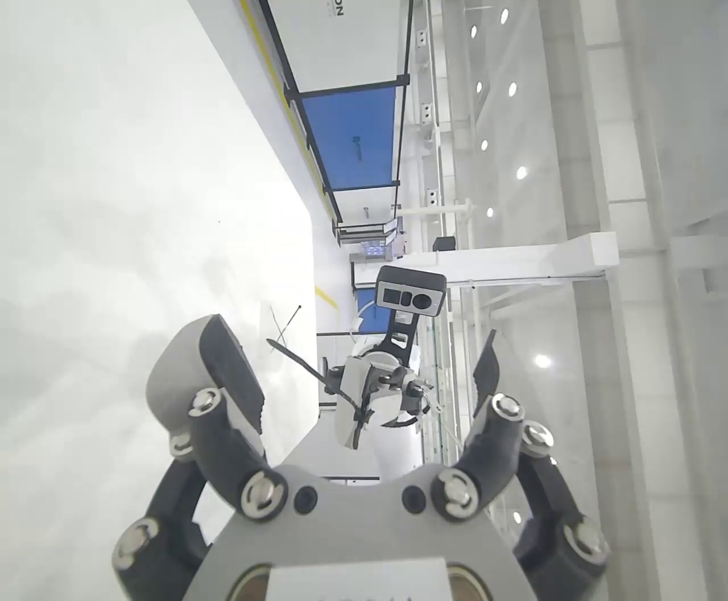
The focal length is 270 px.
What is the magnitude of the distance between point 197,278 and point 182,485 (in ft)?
0.851

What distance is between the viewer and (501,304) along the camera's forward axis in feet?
14.687

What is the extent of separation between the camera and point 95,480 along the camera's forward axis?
0.546 ft

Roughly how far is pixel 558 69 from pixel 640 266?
2630 mm

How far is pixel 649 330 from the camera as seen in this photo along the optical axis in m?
2.472

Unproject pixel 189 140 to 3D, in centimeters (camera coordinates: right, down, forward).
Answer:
(-18.1, -19.0, 27.0)

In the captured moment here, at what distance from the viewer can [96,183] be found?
0.177 m

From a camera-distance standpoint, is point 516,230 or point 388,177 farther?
point 516,230

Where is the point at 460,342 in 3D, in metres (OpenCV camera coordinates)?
(1.965, 0.479, 4.985)

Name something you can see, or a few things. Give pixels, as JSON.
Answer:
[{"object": "black zip tie", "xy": [308, 369]}]

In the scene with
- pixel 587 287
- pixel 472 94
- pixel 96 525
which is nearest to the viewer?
pixel 96 525

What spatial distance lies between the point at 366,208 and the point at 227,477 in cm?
379.2

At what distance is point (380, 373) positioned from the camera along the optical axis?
226 millimetres

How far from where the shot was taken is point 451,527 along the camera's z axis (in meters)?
0.053

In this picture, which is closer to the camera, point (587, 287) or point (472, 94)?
point (587, 287)

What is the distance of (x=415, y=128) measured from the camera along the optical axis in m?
4.286

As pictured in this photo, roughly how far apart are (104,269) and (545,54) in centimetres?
513.6

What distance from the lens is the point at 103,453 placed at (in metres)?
0.174
